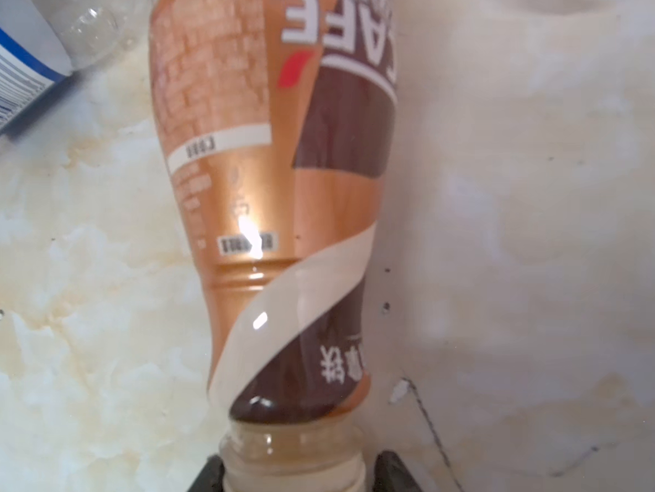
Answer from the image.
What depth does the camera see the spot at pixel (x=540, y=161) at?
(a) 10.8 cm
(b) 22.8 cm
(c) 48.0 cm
a
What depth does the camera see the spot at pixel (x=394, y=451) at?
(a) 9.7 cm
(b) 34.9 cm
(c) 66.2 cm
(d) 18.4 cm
a
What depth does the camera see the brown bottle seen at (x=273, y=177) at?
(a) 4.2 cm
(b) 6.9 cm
b
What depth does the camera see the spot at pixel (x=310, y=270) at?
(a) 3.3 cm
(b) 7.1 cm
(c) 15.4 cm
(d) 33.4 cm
b
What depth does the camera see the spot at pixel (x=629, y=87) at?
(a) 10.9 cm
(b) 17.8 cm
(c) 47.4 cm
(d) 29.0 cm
a
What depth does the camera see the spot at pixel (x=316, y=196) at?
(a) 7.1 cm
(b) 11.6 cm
a
